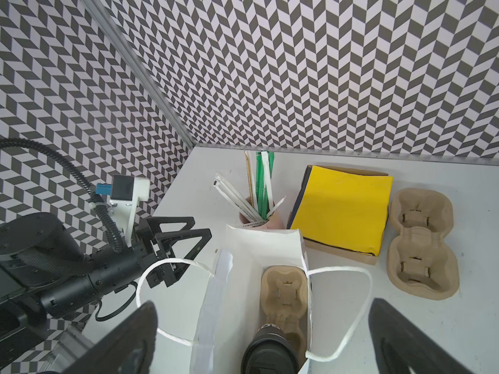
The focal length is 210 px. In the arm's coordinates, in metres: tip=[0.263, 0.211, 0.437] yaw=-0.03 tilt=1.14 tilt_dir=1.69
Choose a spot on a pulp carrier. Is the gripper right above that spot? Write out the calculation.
Pulp carrier: at (284, 288)
Where the gripper would land: (319, 354)
Gap right in the picture ≈ -0.050 m
Gap up in the picture ≈ 0.113 m
Picture right, in the arm's axes = (cos(yaw), sin(yaw)) = (cos(-0.03), sin(-0.03)) = (1.000, -0.030)
Picture up, in the arm's axes = (-sin(yaw), cos(yaw)) = (0.030, 1.000)
Move = gap right × picture right + gap up × picture up = -0.050 × (1.000, -0.030) + 0.113 × (0.030, 1.000) = (-0.047, 0.115) m
New position = tip + move = (0.263, 0.211) + (-0.047, 0.115) = (0.216, 0.326) m
Distance to move = √((-0.047)² + 0.115²) = 0.124 m
Lined up (within 0.02 m)? 0.124 ≥ 0.02, so no
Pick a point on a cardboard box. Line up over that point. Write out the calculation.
Cardboard box: at (341, 252)
Where the gripper would land: (319, 354)
Gap right in the picture ≈ 0.086 m
Gap up in the picture ≈ 0.172 m
Picture right, in the arm's axes = (cos(yaw), sin(yaw)) = (cos(-0.03), sin(-0.03)) = (1.000, -0.030)
Picture up, in the arm's axes = (-sin(yaw), cos(yaw)) = (0.030, 1.000)
Move = gap right × picture right + gap up × picture up = 0.086 × (1.000, -0.030) + 0.172 × (0.030, 1.000) = (0.091, 0.169) m
New position = tip + move = (0.263, 0.211) + (0.091, 0.169) = (0.354, 0.380) m
Distance to move = √(0.091² + 0.169²) = 0.192 m
Lined up before the move (within 0.02 m)? 0.192 ≥ 0.02, so no
